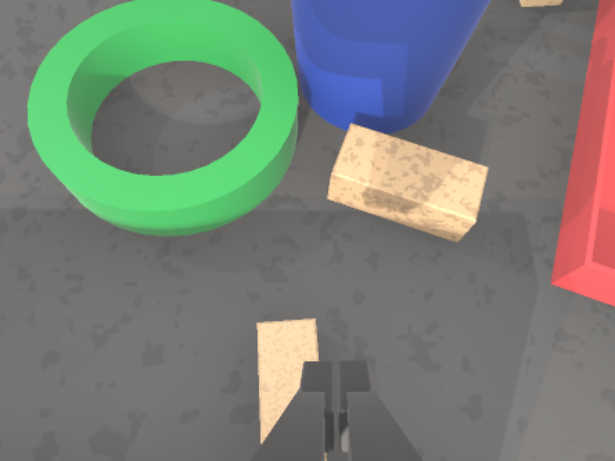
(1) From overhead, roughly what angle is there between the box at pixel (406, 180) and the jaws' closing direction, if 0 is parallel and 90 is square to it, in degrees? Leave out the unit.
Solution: 19
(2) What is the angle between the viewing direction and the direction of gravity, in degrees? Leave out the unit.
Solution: 23
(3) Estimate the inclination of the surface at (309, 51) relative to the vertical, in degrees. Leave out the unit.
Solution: 5
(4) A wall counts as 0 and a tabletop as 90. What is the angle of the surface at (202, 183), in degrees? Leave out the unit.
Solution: 90
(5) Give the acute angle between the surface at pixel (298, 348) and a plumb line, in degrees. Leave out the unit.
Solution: 90
